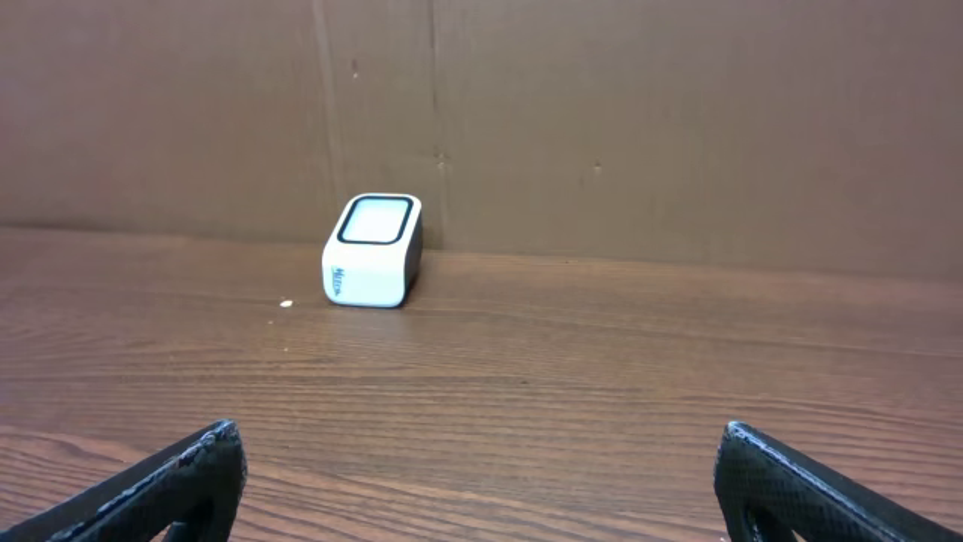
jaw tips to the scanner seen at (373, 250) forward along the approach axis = 39.6 centimetres
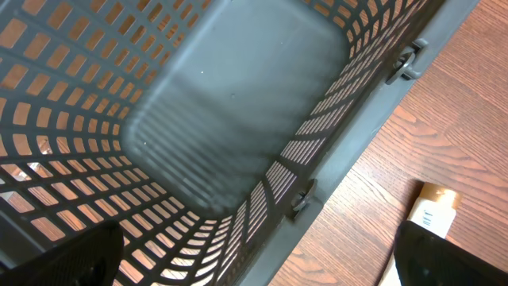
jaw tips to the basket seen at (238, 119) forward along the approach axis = 31.5 centimetres
